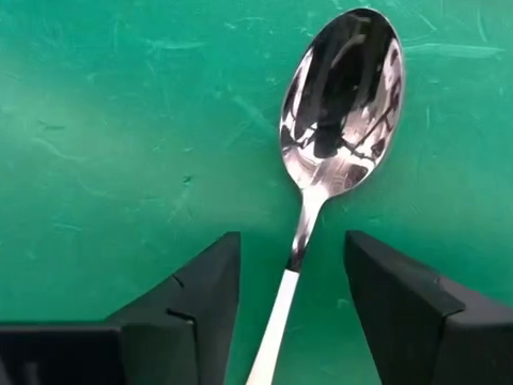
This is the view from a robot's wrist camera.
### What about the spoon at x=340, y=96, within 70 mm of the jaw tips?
Yep

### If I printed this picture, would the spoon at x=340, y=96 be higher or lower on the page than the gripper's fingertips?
Higher

